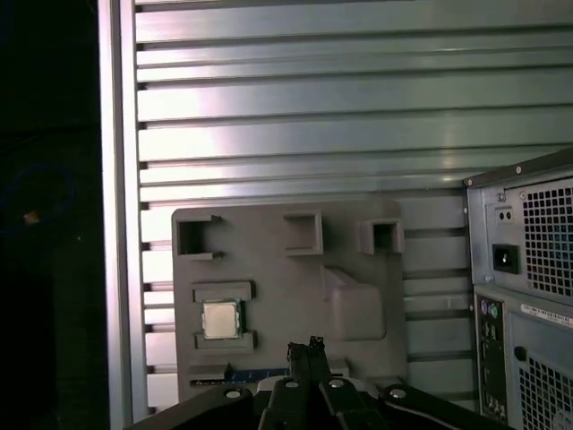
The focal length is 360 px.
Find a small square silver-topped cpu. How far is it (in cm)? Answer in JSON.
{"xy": [219, 313], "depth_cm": 32.5}
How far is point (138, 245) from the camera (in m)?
0.348
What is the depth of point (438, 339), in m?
0.343
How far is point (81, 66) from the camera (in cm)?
122.5
